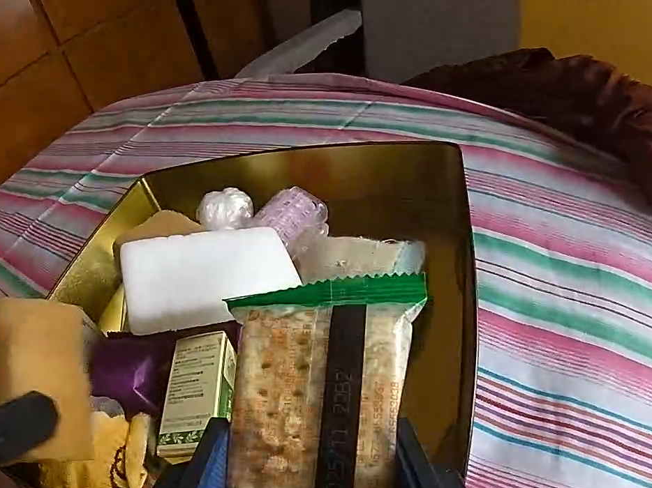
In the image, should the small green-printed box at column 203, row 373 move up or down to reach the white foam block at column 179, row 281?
Up.
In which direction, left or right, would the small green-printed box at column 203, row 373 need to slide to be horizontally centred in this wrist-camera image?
Right.
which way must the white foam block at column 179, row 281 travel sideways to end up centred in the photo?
Right.
